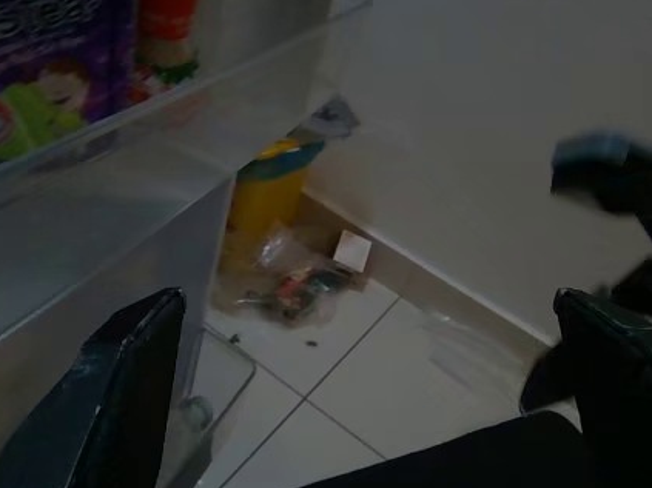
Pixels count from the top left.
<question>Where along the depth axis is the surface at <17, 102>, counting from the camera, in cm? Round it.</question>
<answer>Approx. 22 centimeters.</answer>
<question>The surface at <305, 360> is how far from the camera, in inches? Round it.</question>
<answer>Approx. 42 inches.</answer>
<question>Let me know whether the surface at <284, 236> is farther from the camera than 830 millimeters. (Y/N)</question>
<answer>Y.</answer>
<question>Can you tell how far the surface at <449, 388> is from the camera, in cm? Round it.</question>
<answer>Approx. 110 centimeters.</answer>
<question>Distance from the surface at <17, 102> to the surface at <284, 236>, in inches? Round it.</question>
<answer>Approx. 34 inches.</answer>
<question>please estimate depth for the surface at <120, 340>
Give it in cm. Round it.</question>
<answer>Approx. 9 centimeters.</answer>
